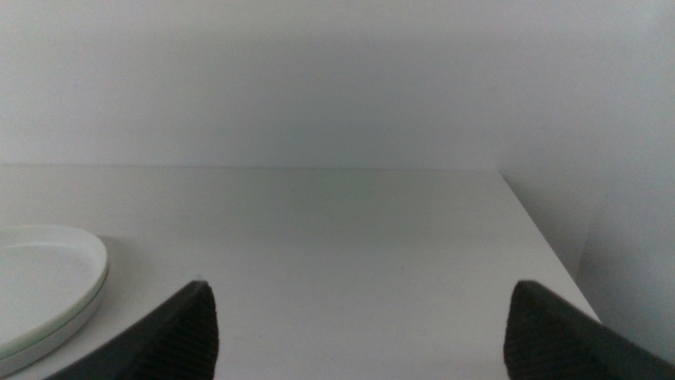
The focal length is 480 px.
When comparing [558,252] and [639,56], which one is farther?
[558,252]

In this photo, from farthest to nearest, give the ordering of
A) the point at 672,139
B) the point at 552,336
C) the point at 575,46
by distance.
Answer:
the point at 575,46 > the point at 672,139 > the point at 552,336

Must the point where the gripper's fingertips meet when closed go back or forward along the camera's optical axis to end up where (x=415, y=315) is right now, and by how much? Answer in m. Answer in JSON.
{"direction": "forward", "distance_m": 0.261}

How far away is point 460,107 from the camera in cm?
60.8

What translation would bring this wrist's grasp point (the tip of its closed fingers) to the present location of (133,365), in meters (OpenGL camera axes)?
(-0.040, 0.004, 0.040)

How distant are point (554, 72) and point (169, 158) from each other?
0.507 m

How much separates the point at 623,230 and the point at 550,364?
1.987ft

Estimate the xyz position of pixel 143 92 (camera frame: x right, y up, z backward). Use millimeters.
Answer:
(-237, 127, -608)

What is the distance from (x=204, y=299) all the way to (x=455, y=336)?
0.957ft

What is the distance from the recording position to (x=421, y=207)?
0.548 m

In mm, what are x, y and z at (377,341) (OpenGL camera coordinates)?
(34, -110, -353)

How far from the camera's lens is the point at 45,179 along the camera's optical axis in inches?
24.03

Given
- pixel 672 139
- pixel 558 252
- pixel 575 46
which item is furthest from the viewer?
pixel 558 252

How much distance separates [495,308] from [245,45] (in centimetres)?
40.8

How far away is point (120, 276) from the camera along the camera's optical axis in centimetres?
42.3

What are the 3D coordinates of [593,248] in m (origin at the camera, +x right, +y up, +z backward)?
(0.368, -0.079, -0.672)

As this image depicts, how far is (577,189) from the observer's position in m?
0.657

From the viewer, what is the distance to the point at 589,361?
8.5 centimetres

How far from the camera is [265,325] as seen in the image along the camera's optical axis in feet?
1.204

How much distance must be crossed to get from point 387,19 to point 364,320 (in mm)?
359

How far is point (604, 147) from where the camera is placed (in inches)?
24.72

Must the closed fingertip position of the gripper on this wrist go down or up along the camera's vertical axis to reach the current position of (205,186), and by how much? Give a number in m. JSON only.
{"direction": "up", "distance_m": 0.040}

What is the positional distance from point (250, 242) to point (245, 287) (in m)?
0.072

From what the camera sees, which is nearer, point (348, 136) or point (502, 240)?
point (502, 240)

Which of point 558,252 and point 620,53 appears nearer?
point 620,53

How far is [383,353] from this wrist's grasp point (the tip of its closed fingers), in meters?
0.240

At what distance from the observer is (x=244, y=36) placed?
0.573m
